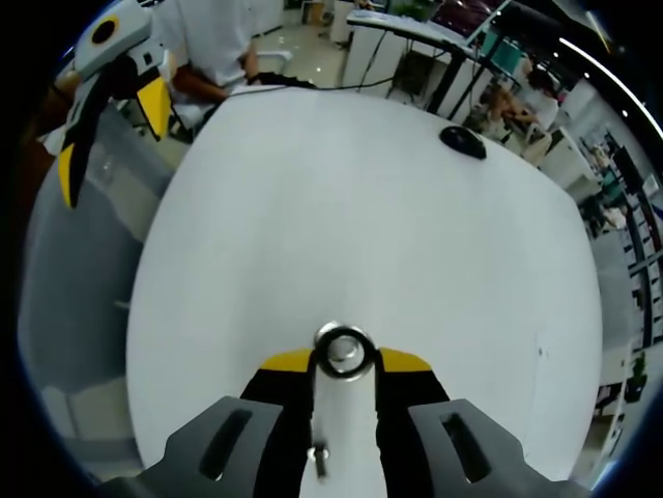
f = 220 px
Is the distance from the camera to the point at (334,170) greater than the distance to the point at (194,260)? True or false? true
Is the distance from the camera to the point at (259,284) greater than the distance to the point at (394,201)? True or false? false
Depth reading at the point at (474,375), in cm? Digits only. 19.9
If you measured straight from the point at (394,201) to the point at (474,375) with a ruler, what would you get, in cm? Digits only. 24.2
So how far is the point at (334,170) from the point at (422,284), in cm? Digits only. 17.5
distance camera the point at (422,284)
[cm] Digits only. 22.9
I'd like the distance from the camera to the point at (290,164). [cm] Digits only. 26.0
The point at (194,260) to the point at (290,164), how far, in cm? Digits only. 16.5
